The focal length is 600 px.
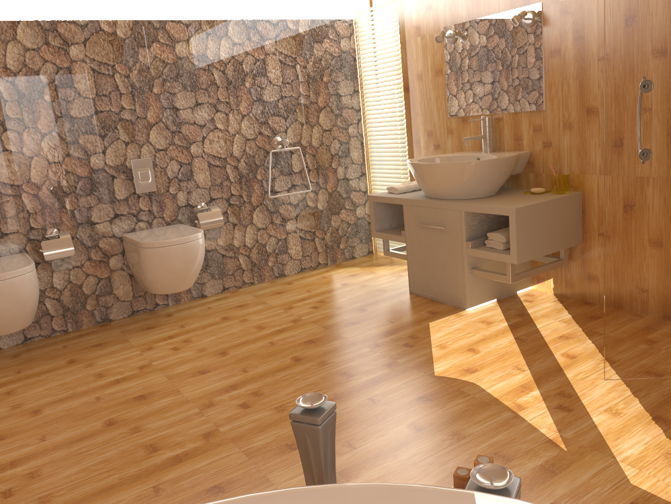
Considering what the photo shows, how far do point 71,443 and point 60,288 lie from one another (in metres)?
1.43

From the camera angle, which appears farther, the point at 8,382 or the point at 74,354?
the point at 74,354

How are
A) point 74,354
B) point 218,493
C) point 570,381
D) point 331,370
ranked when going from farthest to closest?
point 74,354 → point 331,370 → point 570,381 → point 218,493

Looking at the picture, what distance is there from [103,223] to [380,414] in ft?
6.97

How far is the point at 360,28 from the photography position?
13.9 ft

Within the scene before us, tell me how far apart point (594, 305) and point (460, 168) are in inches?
38.3

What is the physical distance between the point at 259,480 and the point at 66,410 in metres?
1.07

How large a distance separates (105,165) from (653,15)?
2.79 meters

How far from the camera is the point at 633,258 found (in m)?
2.08

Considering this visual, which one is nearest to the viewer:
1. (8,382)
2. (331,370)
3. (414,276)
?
(331,370)

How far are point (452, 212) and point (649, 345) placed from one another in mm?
1203

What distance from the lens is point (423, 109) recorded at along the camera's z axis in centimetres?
383

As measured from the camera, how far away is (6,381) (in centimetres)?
282

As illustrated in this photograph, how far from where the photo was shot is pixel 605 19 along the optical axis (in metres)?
1.91

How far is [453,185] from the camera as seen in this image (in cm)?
309

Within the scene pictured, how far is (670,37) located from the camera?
6.25ft

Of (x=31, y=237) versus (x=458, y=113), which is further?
(x=458, y=113)

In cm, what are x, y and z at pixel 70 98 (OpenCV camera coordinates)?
(-146, -84, 327)

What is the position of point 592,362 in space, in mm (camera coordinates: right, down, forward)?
(1034, 443, 2402)

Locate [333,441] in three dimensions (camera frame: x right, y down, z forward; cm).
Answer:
(0, 41, 131)

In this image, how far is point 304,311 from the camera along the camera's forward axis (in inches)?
134

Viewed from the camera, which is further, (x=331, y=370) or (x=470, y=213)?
(x=470, y=213)

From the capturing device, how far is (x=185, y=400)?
7.98 feet
